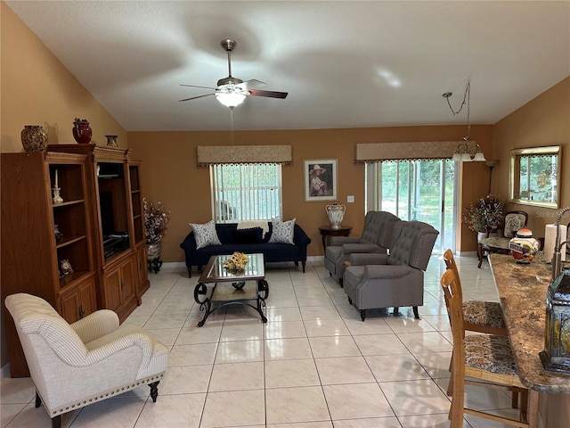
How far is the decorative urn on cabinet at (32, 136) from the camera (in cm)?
312.7
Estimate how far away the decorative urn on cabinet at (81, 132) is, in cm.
390.2
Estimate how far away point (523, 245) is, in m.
2.914
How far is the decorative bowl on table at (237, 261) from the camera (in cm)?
448.0
